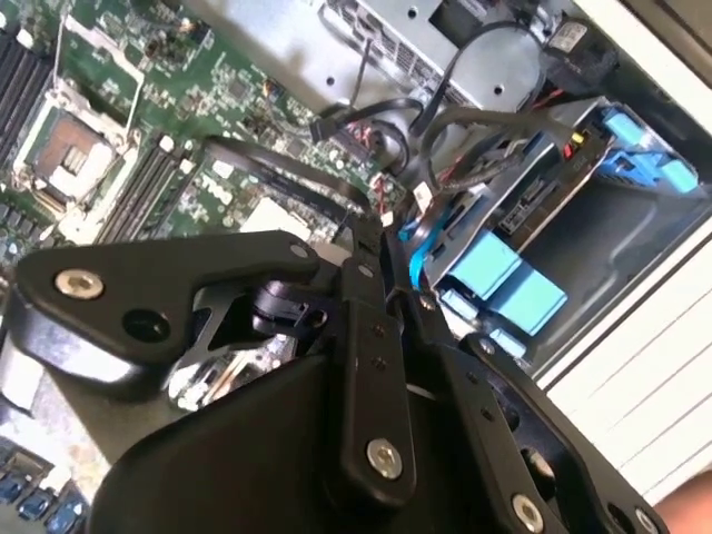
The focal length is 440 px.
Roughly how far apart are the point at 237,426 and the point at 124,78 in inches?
13.35

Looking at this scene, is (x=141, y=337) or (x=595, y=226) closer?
(x=141, y=337)

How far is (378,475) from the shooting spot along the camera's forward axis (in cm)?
6.1

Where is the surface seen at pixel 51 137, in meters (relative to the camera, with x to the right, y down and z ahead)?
(-0.232, -0.099, 0.334)

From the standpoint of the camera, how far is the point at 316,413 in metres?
0.075

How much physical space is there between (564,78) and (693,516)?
547 millimetres

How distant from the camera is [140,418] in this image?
66 millimetres

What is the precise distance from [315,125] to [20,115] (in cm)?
23.0

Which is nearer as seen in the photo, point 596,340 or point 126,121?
point 596,340

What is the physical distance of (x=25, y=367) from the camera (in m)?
0.065

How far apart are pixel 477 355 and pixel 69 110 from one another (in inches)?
13.93

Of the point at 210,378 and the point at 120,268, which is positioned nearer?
the point at 120,268

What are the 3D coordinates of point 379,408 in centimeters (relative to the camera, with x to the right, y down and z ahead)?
(0.4, 2.3, 7.2)

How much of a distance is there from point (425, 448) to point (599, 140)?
0.170m

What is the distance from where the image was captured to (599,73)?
7.50 inches

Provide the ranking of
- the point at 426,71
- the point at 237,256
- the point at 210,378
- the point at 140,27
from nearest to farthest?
1. the point at 237,256
2. the point at 426,71
3. the point at 140,27
4. the point at 210,378

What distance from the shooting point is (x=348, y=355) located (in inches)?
3.19

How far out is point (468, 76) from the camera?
237mm

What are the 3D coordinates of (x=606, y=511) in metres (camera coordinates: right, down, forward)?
(0.044, 0.043, 0.076)

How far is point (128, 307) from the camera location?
0.228 ft

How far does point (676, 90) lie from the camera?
0.558ft

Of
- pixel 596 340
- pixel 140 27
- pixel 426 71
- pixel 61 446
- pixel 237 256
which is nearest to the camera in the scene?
pixel 61 446

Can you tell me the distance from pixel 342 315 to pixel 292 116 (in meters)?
0.263
